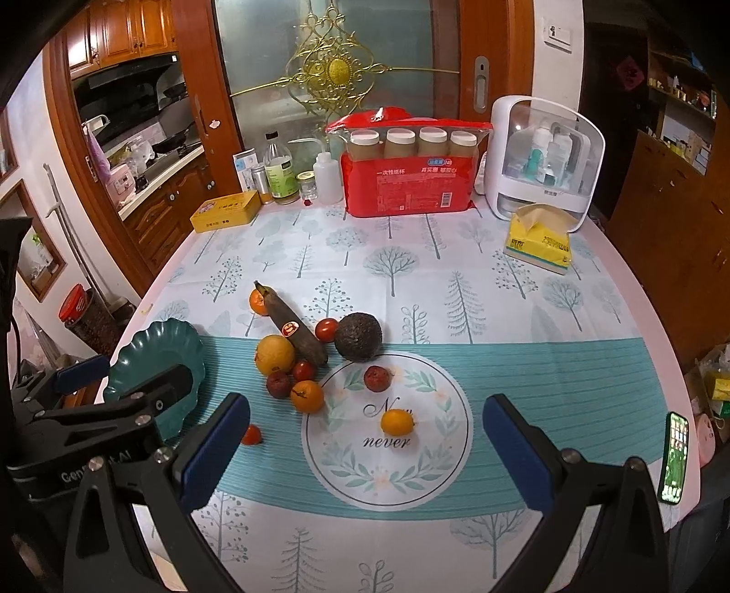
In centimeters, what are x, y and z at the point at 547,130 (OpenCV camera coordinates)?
(40.9, -41.7, 42.8)

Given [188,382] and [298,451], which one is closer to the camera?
[188,382]

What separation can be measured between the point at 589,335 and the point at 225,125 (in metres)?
0.963

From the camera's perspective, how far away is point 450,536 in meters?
0.216

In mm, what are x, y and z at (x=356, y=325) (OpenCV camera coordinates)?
(-12, 13, 334)

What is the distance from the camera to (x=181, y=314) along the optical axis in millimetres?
446

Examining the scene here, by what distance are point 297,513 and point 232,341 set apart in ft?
0.889

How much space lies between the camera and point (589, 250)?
48.9 cm

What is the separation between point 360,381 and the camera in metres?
0.348

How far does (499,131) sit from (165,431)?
2.517 ft

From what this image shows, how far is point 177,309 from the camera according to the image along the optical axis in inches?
17.95

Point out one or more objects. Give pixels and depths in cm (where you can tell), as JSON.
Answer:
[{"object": "dark brown banana", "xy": [297, 330], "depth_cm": 36.5}, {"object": "kumquat", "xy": [398, 421], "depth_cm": 28.5}, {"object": "yellow tissue pack", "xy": [540, 240], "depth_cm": 42.9}, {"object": "phone", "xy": [673, 456]}, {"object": "dark avocado", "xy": [358, 336], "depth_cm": 32.8}, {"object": "empty dark green scalloped plate", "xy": [157, 360], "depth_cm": 37.2}]

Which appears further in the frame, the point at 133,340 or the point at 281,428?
the point at 133,340

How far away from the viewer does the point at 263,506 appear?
24.8 centimetres

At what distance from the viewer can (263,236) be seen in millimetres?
579

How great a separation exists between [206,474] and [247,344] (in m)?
0.347

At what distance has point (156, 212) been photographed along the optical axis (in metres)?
1.149
